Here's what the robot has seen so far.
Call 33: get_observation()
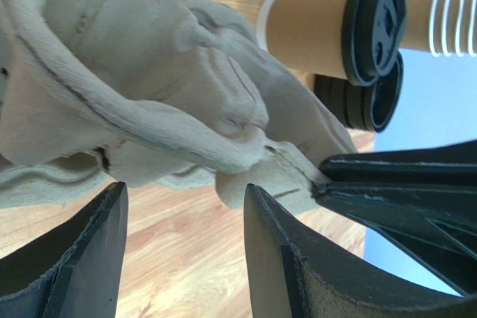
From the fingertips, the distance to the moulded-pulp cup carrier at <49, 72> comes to 6.6 centimetres.
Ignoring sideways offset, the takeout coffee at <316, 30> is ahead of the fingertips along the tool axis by 21.2 centimetres.
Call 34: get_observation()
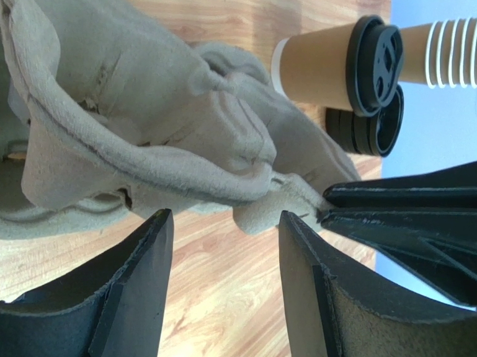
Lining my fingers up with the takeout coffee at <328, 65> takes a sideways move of 8.7 centimetres to the right.
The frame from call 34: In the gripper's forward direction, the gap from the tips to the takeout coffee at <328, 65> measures 21.5 centimetres.
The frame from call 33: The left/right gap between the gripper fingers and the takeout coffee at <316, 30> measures 10.0 centimetres to the right.
